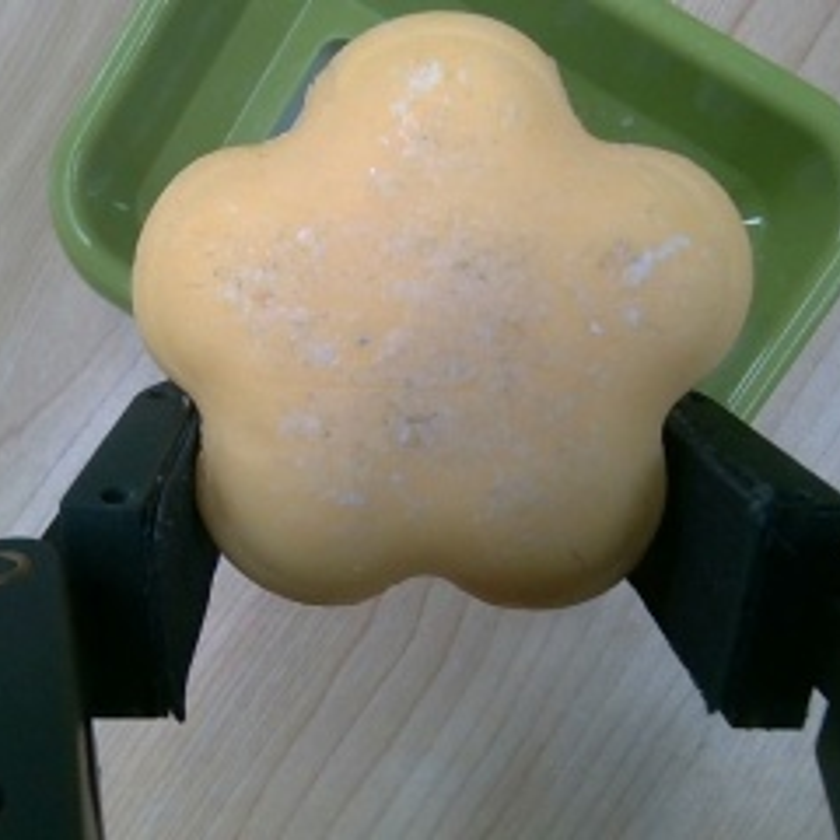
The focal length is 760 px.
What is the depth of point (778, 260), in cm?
13.2
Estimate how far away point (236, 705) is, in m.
0.18
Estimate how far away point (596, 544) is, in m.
0.07
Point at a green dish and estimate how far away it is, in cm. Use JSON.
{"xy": [208, 71], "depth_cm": 14.8}
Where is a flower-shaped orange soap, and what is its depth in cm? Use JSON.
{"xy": [446, 278], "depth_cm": 6.3}
